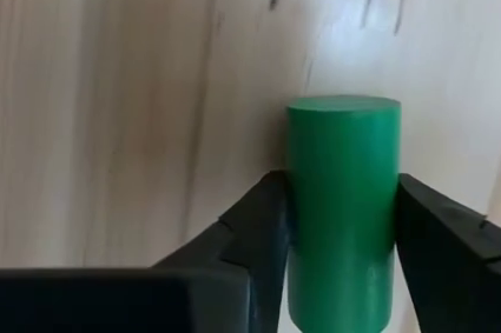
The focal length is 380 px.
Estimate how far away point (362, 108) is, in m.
0.09
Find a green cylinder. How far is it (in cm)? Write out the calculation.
Position in the image: (343, 127)
Endpoints: (296, 214), (393, 214)
Apparent size = 393 − 296 = 97 px
Real size ≈ 2.3 cm
Distance from the camera = focal length × real size / apparent size = 380 × 2.3 / 97 = 9.0 cm
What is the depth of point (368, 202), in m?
0.09
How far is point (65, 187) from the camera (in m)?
0.10
